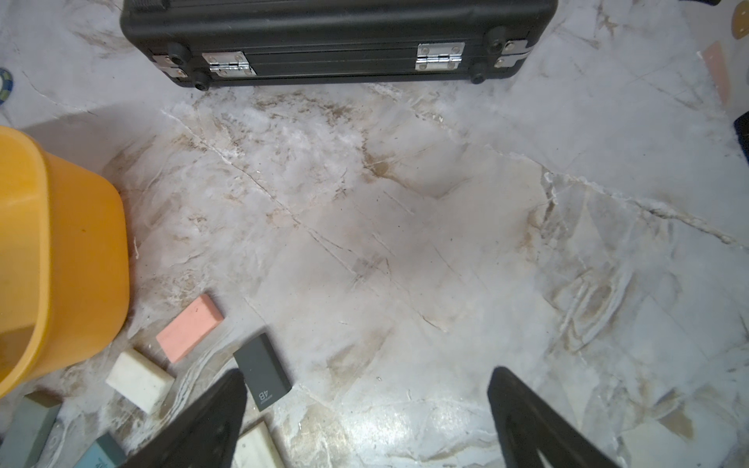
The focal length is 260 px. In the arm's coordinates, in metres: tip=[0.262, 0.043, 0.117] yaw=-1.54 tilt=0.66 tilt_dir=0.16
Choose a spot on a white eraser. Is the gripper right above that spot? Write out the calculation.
White eraser: pixel (139, 379)
Spot straight below the gripper: (383, 332)
Error right in the image ≈ -0.183 m
Error up in the image ≈ -0.033 m
Image right, in the arm's axes = (cos(yaw), sin(yaw)) = (cos(-1.54), sin(-1.54)) = (0.031, -1.000)
Image up, in the arm's axes = (-sin(yaw), cos(yaw)) = (1.000, 0.031)
Move = error right · image right + error up · image up = -0.183 · (0.031, -1.000) + (-0.033) · (1.000, 0.031) = (-0.039, 0.182) m
New position = tip + move = (0.262, 0.043) + (-0.039, 0.182) = (0.223, 0.225) m
Distance to move = √((-0.039)² + 0.182²) = 0.186 m
Lined up (within 0.02 m)? 0.186 ≥ 0.02, so no
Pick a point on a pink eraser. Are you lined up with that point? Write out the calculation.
Pink eraser: pixel (201, 317)
Spot straight below the gripper: (383, 332)
Error right in the image ≈ -0.138 m
Error up in the image ≈ 0.009 m
Image right, in the arm's axes = (cos(yaw), sin(yaw)) = (cos(-1.54), sin(-1.54)) = (0.031, -1.000)
Image up, in the arm's axes = (-sin(yaw), cos(yaw)) = (1.000, 0.031)
Move = error right · image right + error up · image up = -0.138 · (0.031, -1.000) + 0.009 · (1.000, 0.031) = (0.005, 0.138) m
New position = tip + move = (0.262, 0.043) + (0.005, 0.138) = (0.267, 0.181) m
Distance to move = √(0.005² + 0.138²) = 0.138 m
Lined up (within 0.02 m)? 0.138 ≥ 0.02, so no
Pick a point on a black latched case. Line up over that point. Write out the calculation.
Black latched case: pixel (209, 41)
Spot straight below the gripper: (383, 332)
Error right in the image ≈ -0.119 m
Error up in the image ≈ 0.190 m
Image right, in the arm's axes = (cos(yaw), sin(yaw)) = (cos(-1.54), sin(-1.54)) = (0.031, -1.000)
Image up, in the arm's axes = (-sin(yaw), cos(yaw)) = (1.000, 0.031)
Move = error right · image right + error up · image up = -0.119 · (0.031, -1.000) + 0.190 · (1.000, 0.031) = (0.186, 0.125) m
New position = tip + move = (0.262, 0.043) + (0.186, 0.125) = (0.448, 0.168) m
Distance to move = √(0.186² + 0.125²) = 0.224 m
Already lined up (within 0.02 m)? 0.224 ≥ 0.02, so no
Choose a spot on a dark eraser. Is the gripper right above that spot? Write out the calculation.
Dark eraser: pixel (258, 363)
Spot straight below the gripper: (383, 332)
Error right in the image ≈ -0.091 m
Error up in the image ≈ -0.020 m
Image right, in the arm's axes = (cos(yaw), sin(yaw)) = (cos(-1.54), sin(-1.54)) = (0.031, -1.000)
Image up, in the arm's axes = (-sin(yaw), cos(yaw)) = (1.000, 0.031)
Move = error right · image right + error up · image up = -0.091 · (0.031, -1.000) + (-0.020) · (1.000, 0.031) = (-0.023, 0.090) m
New position = tip + move = (0.262, 0.043) + (-0.023, 0.090) = (0.239, 0.133) m
Distance to move = √((-0.023)² + 0.090²) = 0.093 m
Lined up (within 0.02 m)? 0.093 ≥ 0.02, so no
